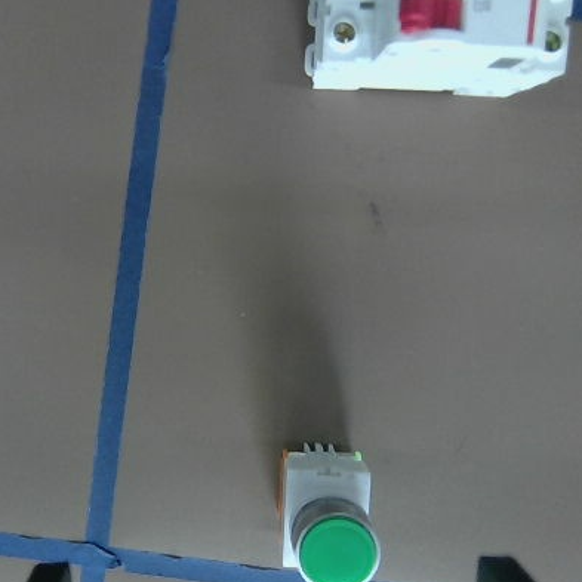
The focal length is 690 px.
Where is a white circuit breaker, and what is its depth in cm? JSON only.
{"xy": [440, 31], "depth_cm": 19.4}
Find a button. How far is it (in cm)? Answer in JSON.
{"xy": [332, 526], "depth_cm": 22.0}
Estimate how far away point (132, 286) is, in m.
0.272
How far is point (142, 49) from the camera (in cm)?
26.0
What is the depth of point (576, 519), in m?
0.281
